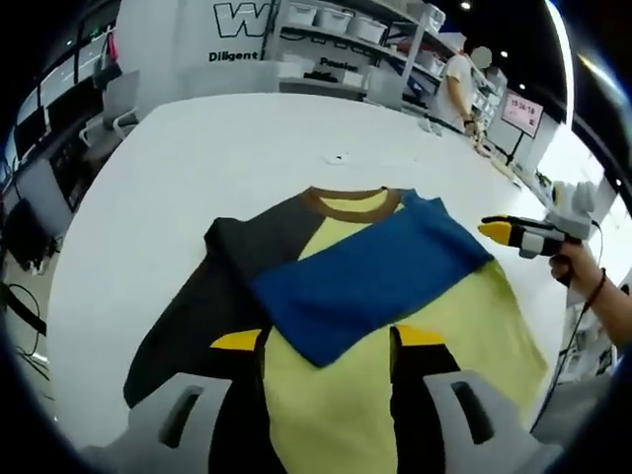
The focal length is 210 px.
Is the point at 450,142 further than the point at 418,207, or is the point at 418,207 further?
the point at 450,142

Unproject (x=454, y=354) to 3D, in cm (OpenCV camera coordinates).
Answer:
(13.4, 11.8, 15.4)

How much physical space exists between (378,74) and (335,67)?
776 millimetres

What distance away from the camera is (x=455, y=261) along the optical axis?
0.24 metres

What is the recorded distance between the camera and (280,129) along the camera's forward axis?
1.329 ft

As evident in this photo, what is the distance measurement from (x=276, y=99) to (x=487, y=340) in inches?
32.85

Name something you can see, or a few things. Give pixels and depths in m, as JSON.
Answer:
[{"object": "shirt", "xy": [341, 405], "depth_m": 0.116}]

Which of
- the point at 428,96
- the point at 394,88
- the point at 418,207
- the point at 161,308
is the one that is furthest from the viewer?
the point at 428,96

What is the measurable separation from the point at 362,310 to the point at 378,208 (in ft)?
0.48

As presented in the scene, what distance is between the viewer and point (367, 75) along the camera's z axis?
61.98 inches

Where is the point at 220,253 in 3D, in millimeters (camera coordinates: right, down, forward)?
(-87, 14, 166)

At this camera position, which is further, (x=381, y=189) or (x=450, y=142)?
(x=450, y=142)

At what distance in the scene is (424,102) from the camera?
8.221ft

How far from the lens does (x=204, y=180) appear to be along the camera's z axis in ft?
0.82

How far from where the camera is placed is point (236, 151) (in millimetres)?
312

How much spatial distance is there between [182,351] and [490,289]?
14.29 inches

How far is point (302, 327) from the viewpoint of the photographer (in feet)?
0.49

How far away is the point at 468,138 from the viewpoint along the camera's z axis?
1302 mm
